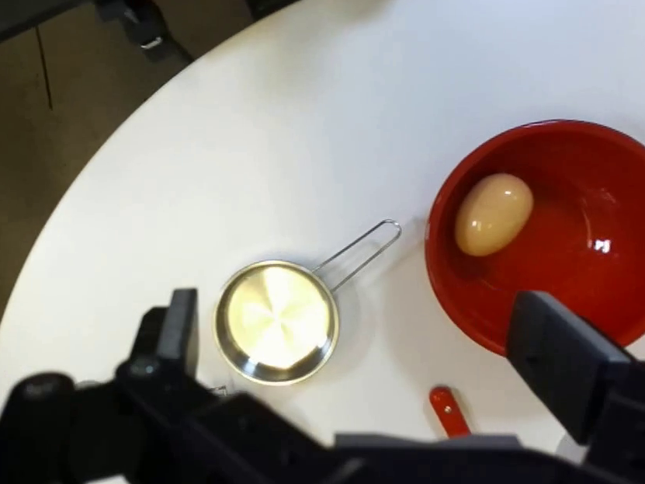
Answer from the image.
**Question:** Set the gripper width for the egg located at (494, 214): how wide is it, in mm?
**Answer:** 47 mm

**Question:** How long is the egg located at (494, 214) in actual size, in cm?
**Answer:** 6.6 cm

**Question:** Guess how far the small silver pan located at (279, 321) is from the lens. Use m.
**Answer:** 0.476 m

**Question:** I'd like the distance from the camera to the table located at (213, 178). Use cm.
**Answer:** 47.9 cm

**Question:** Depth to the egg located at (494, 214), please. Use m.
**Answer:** 0.416 m

